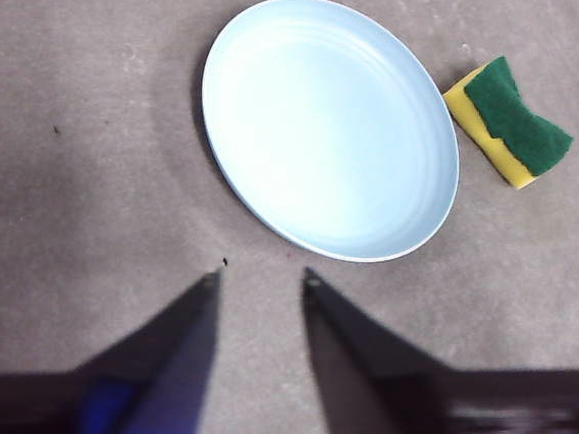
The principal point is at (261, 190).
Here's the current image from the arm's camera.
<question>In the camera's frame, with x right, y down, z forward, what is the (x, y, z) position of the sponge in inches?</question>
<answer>8.5, -1.5, 15.1</answer>
